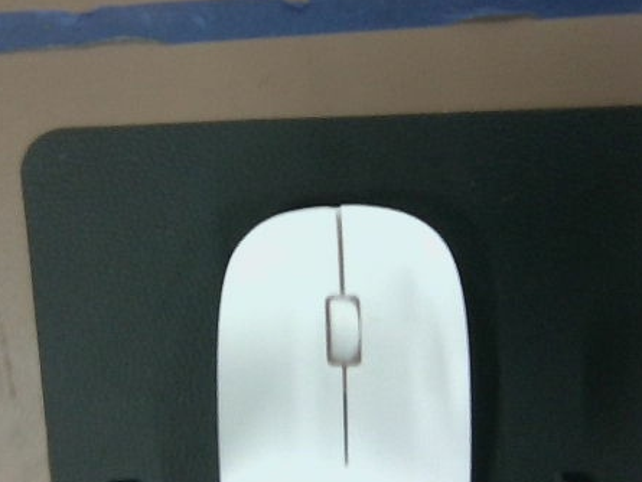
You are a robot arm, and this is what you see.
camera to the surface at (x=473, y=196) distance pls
approximately 0.170 m
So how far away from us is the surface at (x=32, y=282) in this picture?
approximately 0.168 m
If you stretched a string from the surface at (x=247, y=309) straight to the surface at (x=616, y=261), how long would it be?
approximately 0.094 m
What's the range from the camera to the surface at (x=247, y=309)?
approximately 0.161 m
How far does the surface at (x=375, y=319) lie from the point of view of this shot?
approximately 0.161 m
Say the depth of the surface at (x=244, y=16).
approximately 0.163 m
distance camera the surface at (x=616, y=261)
approximately 0.173 m
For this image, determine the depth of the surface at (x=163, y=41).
approximately 0.163 m
